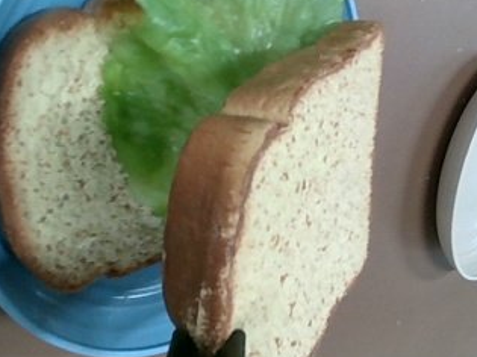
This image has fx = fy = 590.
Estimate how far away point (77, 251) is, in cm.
21.6
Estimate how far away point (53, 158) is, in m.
0.198
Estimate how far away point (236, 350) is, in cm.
14.6
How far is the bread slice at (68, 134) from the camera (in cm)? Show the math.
Real size: about 10.2 cm
Edges: (57, 10), (83, 284)
Apparent size = sqrt((83 - 57)^2 + (284 - 10)^2) = 275 px
Distance from the camera = focal length * real size / apparent size = 590 * 10.2 / 275 = 21.9 cm
